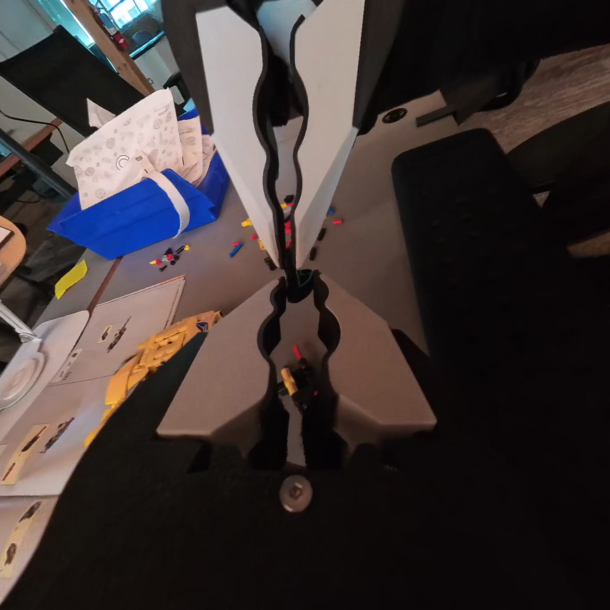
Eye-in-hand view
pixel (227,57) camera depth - 11 centimetres.
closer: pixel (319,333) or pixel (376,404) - Pixel (376,404).
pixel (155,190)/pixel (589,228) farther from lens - Pixel (155,190).
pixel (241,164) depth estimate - 12 centimetres.
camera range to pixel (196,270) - 39 centimetres.
